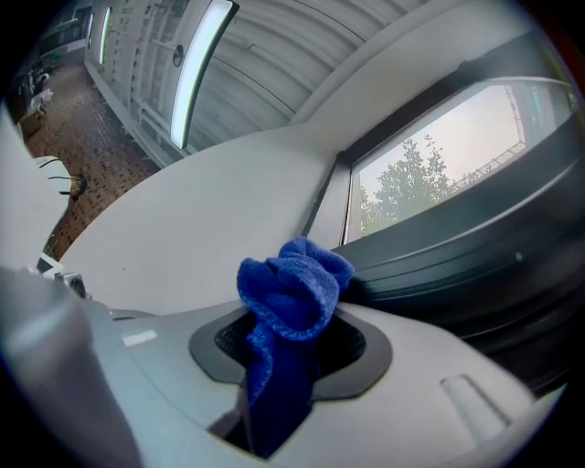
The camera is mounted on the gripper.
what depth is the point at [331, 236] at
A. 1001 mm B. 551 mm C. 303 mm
C.
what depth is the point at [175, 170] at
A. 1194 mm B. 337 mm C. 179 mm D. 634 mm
C.
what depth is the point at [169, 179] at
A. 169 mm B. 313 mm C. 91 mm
A.
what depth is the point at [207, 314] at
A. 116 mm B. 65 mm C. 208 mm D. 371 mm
B.
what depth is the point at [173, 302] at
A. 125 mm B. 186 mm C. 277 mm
A.
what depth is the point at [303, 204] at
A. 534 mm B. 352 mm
B.
